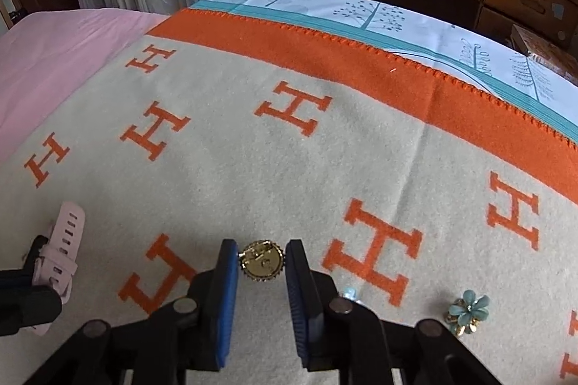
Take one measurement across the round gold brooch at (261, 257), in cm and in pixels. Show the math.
Real size ≈ 1.8 cm
Edge pixels: (261, 240), (261, 281)
Size in the image = 281 − 240 = 41 px
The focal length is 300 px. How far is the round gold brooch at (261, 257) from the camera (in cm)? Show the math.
Depth = focal length × real size / size in the image = 300 × 1.8 / 41 = 13.2 cm
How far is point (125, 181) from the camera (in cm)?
18.7
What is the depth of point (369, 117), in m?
0.197
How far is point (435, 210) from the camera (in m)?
0.149
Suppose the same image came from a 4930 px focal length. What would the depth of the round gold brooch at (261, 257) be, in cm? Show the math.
Depth = focal length × real size / size in the image = 4930 × 1.8 / 41 = 216.4 cm
